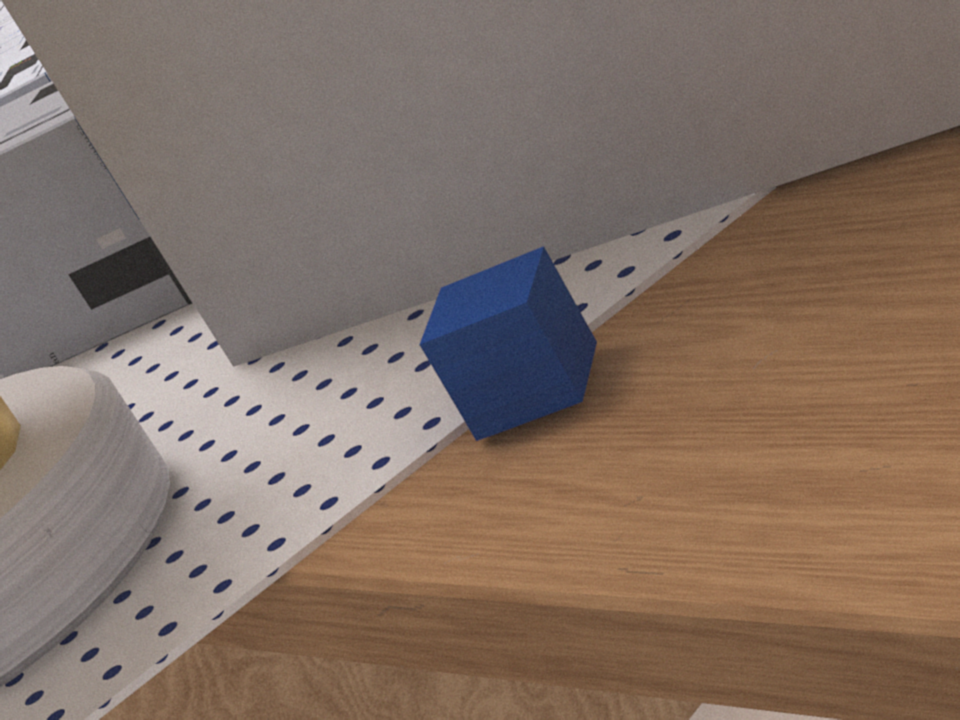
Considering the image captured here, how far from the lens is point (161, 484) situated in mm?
596

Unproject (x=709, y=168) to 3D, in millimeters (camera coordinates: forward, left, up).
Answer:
(584, -59, 49)

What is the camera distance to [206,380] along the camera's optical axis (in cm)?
66.8

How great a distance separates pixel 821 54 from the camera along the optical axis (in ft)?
1.830

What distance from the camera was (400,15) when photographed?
586 millimetres

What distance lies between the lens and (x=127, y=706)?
1.340 metres

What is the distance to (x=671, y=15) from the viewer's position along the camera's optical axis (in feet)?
1.850

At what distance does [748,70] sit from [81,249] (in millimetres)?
257

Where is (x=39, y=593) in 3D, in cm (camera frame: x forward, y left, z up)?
(55.2, 10.7, -5.7)

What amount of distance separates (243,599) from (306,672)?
907 mm

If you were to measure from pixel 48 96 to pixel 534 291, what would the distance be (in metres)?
0.283

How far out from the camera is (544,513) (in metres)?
0.497

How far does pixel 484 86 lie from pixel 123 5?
0.333 feet

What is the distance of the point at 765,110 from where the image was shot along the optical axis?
22.46 inches

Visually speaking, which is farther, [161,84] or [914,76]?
[161,84]

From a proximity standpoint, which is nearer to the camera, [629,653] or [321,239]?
[629,653]

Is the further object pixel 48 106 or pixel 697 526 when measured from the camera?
pixel 48 106
